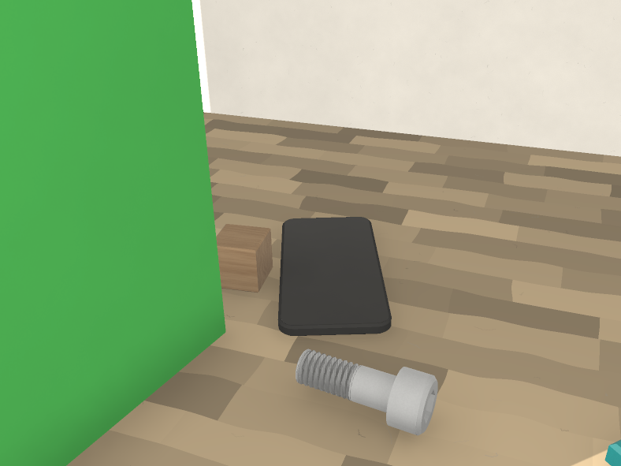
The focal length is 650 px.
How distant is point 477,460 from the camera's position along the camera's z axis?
0.32 meters

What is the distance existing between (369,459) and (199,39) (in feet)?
2.17

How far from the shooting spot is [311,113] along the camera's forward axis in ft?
2.72

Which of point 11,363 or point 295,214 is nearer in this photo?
point 11,363

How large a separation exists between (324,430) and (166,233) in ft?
0.43

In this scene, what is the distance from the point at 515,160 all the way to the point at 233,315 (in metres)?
0.36

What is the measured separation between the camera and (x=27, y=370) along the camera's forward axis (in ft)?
0.93

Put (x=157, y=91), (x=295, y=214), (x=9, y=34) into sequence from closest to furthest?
(x=9, y=34) → (x=157, y=91) → (x=295, y=214)

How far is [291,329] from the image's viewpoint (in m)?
0.40

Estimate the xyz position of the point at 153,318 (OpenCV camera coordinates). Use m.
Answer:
(-0.085, 0.046, 0.347)

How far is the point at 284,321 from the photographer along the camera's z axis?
0.41 meters

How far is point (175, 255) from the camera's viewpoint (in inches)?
13.80

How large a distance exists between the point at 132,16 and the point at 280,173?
0.35 meters

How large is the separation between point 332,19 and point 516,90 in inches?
8.98

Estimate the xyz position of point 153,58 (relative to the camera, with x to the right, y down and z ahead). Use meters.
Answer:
(-0.074, -0.082, 0.303)

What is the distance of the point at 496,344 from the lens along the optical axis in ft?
1.29

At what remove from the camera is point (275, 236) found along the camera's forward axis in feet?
1.71

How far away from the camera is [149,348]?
351 mm

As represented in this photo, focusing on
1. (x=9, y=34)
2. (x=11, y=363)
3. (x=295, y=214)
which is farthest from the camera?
(x=295, y=214)

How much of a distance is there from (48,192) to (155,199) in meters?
0.06

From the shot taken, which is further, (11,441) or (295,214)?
(295,214)

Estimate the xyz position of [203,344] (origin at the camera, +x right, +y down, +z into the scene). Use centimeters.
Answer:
(-6.5, 6.8, 39.3)
